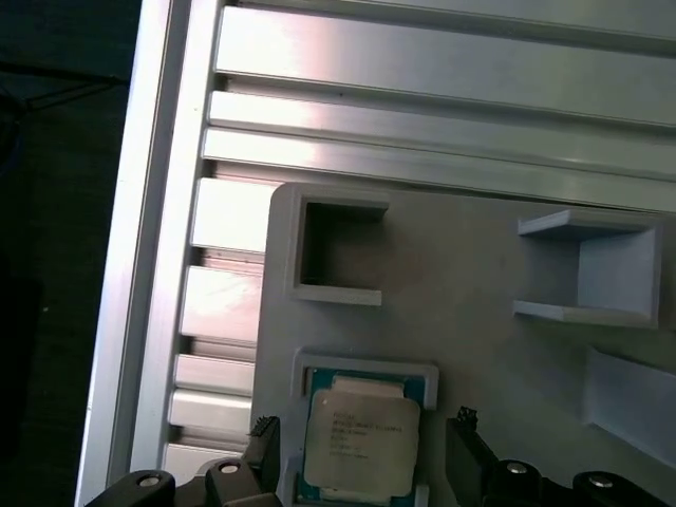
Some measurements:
Measured from the camera, the grey holder plate located at column 475, row 318 is 179 mm away.
Measured from the camera, the cpu located at column 359, row 442 is 162 mm away.
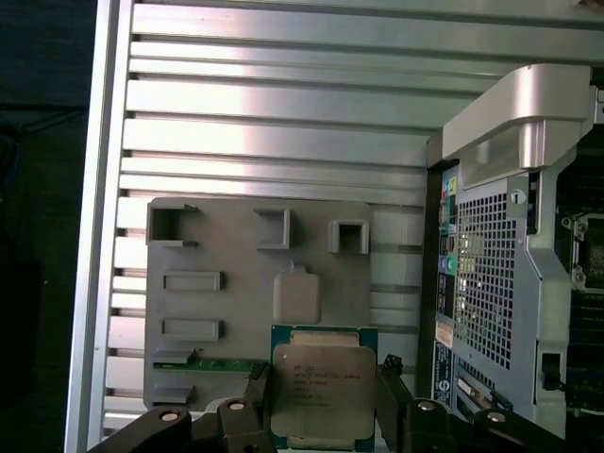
Measured from the camera, the cpu located at column 319, row 386 is 153 mm away.
Measured from the camera, the green memory stick located at column 221, row 363 is 349 mm away.
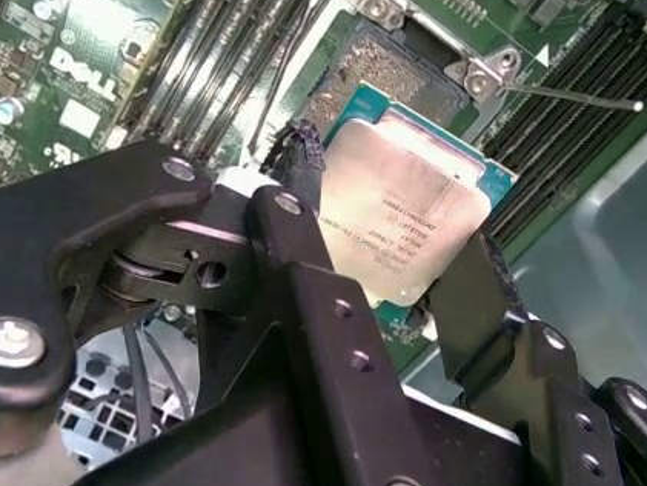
Measured from the camera, the cpu located at column 398, row 208 is 151 mm away.
Measured from the camera, the point at column 249, row 182 is 126 mm away.
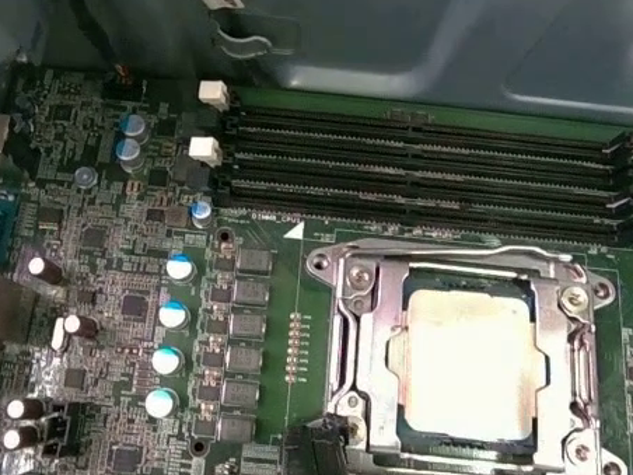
Measured from the camera, the metal-framed socket located at column 355, row 356 is 174 mm away.
Measured from the camera, the cpu located at column 467, row 362 is 173 mm away.
